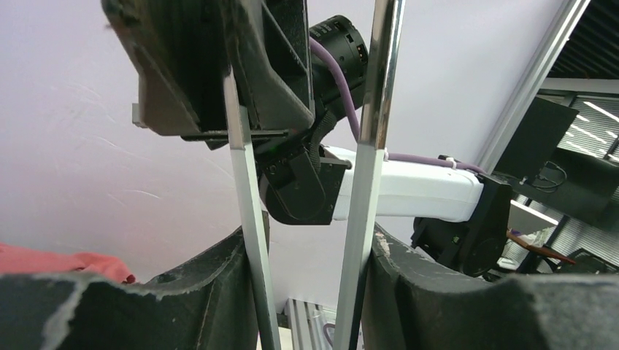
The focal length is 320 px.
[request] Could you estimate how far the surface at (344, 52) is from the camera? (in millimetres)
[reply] approx. 229 mm
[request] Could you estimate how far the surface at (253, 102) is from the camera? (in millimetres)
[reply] approx. 97 mm
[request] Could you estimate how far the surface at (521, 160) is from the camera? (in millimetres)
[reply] approx. 818 mm
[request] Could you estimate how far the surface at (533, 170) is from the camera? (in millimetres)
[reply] approx. 819 mm
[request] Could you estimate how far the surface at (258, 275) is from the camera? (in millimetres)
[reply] approx. 102 mm
